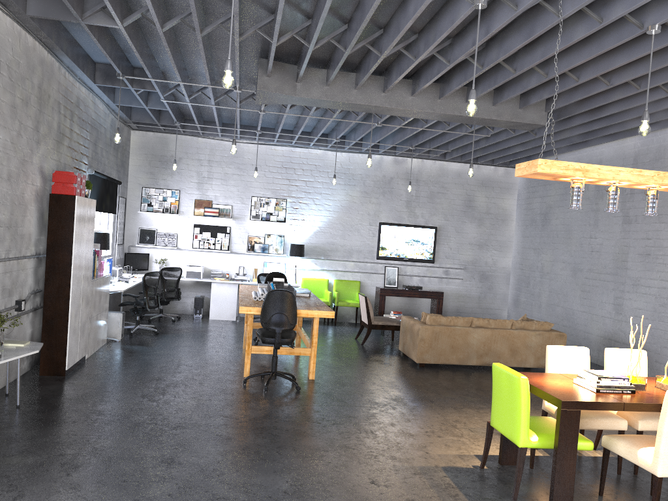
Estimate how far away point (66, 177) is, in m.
6.486
